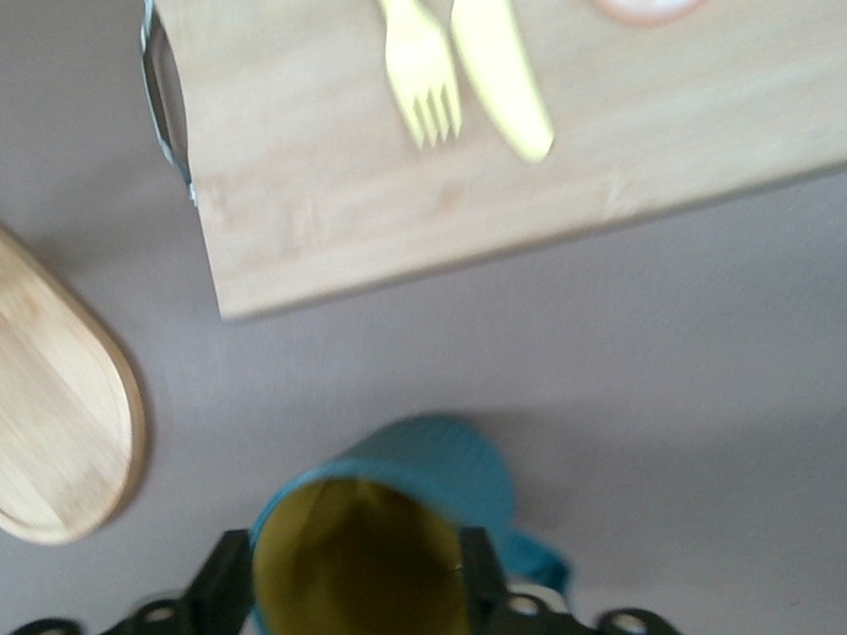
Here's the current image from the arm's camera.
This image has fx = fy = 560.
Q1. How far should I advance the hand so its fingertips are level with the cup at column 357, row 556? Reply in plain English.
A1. For the fingertips to be even with the cup at column 357, row 556, the arm must advance 68 mm.

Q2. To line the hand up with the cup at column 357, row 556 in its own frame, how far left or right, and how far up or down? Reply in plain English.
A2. The sideways and vertical offset from the gripper's axis to the cup at column 357, row 556 is 3 mm left and 36 mm down.

